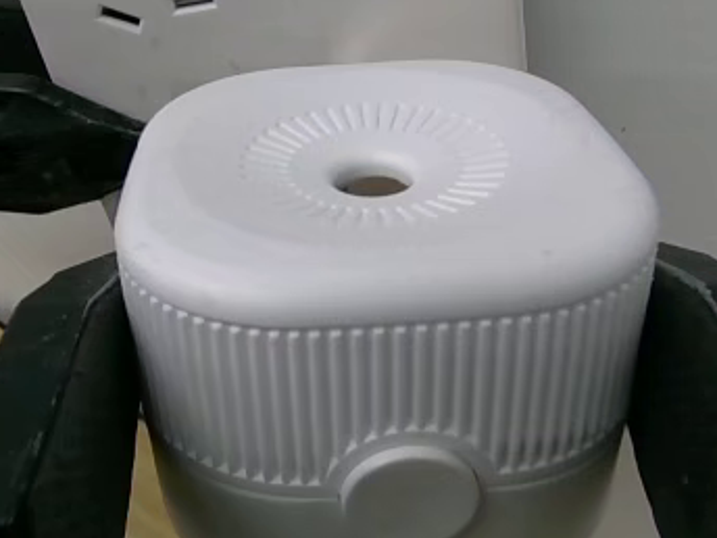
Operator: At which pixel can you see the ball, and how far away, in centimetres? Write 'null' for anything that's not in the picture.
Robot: null
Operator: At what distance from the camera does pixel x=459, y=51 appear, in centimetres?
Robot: 13.8cm
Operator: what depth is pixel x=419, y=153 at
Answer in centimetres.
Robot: 9.4cm
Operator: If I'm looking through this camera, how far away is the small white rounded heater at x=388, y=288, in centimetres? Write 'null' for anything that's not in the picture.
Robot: 7.1cm
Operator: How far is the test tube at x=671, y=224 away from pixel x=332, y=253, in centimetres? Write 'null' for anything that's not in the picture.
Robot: null
